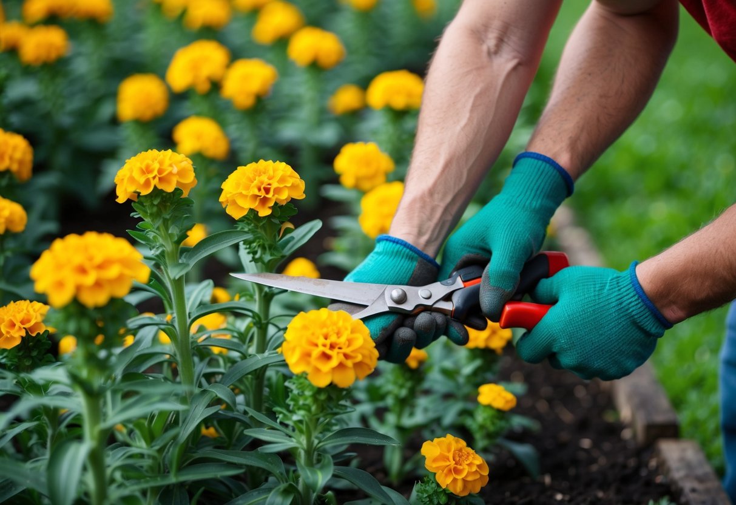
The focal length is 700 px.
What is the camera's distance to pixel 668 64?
20.4 ft

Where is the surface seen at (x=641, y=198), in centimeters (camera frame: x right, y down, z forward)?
(171, -34, 437)

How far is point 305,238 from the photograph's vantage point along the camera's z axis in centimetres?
185

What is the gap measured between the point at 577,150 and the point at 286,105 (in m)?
2.59

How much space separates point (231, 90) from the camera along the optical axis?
3354 mm

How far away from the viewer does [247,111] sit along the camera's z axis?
348 centimetres

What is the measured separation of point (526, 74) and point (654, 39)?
44 cm

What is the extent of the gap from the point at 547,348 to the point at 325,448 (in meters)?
0.66

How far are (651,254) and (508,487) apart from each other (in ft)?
5.96

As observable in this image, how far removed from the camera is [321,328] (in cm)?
140

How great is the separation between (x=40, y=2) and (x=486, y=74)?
2.81m

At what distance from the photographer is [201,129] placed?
3074mm

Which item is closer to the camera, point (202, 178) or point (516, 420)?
point (516, 420)

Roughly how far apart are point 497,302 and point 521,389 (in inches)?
26.5

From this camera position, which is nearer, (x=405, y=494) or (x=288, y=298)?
(x=405, y=494)

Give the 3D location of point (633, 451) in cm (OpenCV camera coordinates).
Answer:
(101, 75, 265)

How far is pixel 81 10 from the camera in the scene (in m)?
3.95

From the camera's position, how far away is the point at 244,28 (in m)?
5.25

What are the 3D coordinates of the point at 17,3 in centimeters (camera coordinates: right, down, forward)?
(-254, -180, 507)

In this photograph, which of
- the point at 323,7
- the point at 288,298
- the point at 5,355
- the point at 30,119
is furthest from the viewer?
the point at 323,7

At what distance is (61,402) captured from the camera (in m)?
1.37

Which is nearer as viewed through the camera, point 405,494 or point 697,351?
point 405,494

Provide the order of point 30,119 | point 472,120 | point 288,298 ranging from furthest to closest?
1. point 30,119
2. point 288,298
3. point 472,120
